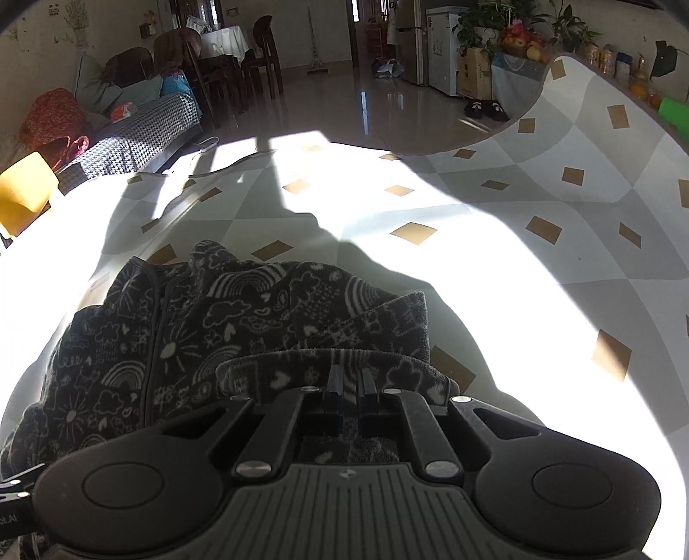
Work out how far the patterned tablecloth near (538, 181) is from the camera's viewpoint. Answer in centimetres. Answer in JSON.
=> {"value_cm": 47.1}
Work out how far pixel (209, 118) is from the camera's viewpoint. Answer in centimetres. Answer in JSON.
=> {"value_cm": 170.3}
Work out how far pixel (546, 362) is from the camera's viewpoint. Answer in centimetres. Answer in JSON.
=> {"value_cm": 21.8}
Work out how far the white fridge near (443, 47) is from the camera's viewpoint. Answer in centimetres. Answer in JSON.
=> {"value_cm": 162.8}
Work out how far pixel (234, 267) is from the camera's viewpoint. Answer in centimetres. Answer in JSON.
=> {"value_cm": 29.6}
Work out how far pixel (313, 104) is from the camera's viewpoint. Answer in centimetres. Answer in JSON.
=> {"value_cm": 200.5}
